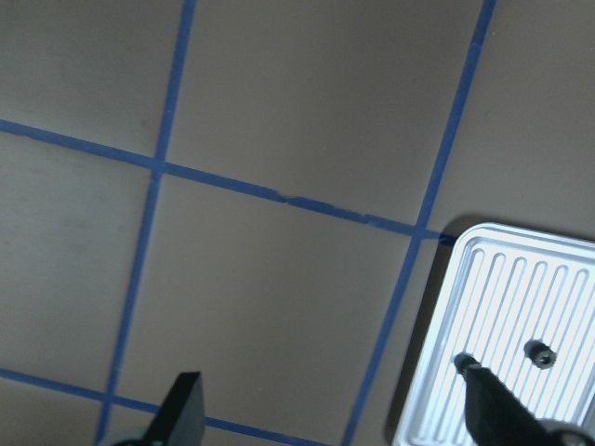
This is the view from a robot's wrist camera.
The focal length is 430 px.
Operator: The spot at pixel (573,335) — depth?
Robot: 41.0 centimetres or so.
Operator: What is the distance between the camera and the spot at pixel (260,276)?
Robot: The depth is 40.0 centimetres.
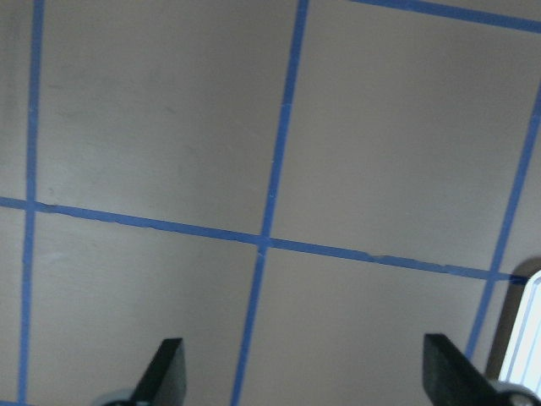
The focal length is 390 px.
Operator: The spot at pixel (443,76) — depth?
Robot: 36.4 centimetres or so.
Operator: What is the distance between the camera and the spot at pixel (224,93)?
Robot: The depth is 37.0 centimetres.
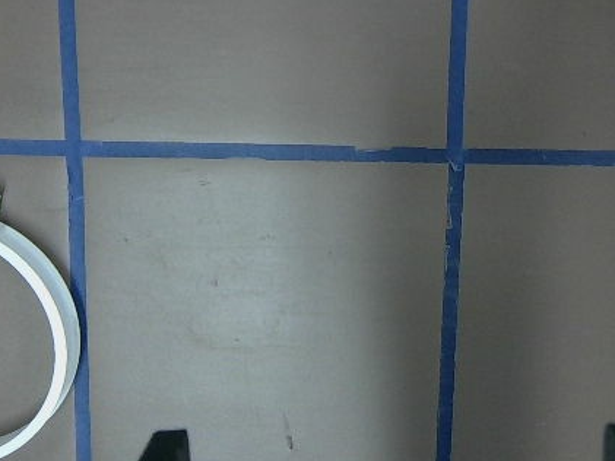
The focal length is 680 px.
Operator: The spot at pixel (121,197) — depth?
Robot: 43.4 centimetres or so.
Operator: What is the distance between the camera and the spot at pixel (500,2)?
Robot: The depth is 39.7 centimetres.
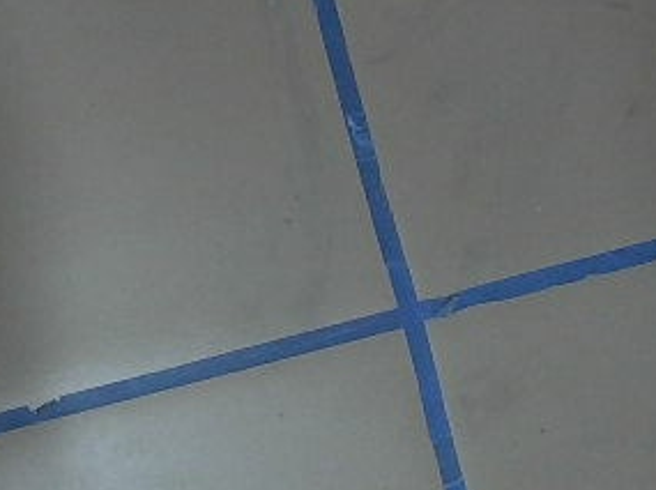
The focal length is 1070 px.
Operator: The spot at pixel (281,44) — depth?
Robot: 50.1 centimetres or so.
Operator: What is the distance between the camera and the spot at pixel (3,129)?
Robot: The depth is 51.3 centimetres.
